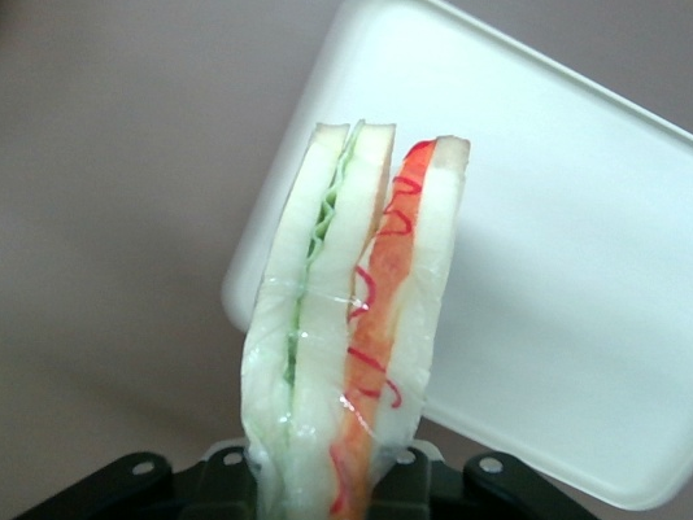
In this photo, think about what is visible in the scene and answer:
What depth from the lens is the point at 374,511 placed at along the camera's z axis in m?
0.091

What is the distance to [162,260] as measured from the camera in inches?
15.37

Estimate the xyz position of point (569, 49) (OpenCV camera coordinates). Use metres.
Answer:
(0.144, -0.136, 0.316)

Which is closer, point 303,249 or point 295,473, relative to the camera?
point 295,473

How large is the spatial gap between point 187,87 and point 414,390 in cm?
31.1

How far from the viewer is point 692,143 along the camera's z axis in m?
0.320

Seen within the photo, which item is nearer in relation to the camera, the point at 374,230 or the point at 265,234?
the point at 374,230

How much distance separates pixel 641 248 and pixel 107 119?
0.391 meters

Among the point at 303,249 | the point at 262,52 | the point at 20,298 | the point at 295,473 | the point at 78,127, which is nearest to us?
the point at 295,473

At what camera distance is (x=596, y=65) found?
1.038ft

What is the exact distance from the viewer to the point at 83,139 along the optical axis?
37.3cm

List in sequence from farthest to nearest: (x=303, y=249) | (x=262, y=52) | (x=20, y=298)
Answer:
(x=20, y=298), (x=262, y=52), (x=303, y=249)

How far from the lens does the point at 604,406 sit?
376 millimetres

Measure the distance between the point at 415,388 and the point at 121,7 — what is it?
1.149 feet

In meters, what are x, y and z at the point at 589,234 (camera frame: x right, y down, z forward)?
(0.171, -0.018, 0.344)

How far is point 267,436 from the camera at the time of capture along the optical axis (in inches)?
4.34

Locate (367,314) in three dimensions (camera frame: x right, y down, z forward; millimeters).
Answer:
(5, 13, 117)

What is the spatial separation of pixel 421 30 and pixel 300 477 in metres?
0.299

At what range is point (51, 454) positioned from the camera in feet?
1.483

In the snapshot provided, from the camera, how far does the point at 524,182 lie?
341 millimetres

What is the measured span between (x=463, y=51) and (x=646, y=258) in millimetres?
192

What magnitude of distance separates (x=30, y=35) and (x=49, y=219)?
13.1 centimetres

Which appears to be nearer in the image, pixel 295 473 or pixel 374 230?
pixel 295 473
